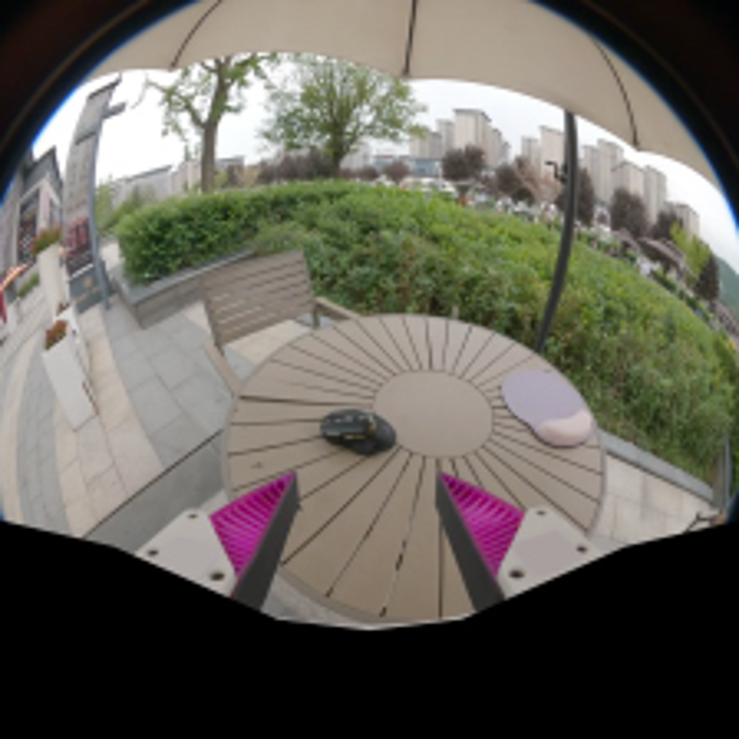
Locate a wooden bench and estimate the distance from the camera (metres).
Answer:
[225, 298], 1.015 metres

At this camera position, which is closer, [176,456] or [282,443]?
[282,443]

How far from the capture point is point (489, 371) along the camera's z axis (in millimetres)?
677

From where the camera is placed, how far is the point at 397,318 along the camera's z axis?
87.7 centimetres

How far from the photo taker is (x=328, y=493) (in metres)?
0.41

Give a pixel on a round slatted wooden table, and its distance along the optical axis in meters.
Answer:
[430,371], 0.667 meters

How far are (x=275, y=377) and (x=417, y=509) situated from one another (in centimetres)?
41.5

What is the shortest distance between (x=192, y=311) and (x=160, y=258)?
0.77 m

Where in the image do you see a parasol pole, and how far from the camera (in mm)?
(565, 232), 803 mm

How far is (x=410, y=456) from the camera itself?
478mm

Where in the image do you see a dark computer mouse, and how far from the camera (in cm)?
[361, 430], 47.0 cm

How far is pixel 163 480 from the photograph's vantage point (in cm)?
114.4

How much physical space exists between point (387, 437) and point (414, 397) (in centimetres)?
13.9

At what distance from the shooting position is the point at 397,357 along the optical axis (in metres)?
0.70

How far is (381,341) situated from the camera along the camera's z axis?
0.77 m

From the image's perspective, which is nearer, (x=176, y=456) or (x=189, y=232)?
(x=176, y=456)

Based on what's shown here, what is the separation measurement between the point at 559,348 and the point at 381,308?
1.40 meters

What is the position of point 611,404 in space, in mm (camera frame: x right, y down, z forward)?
(1704, 251, 1469)

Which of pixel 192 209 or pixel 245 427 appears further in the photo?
pixel 192 209

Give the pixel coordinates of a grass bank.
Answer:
[496, 265]

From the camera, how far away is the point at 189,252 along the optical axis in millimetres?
2609

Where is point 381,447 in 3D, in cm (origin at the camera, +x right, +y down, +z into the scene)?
(1.9, 13.2, 47.5)
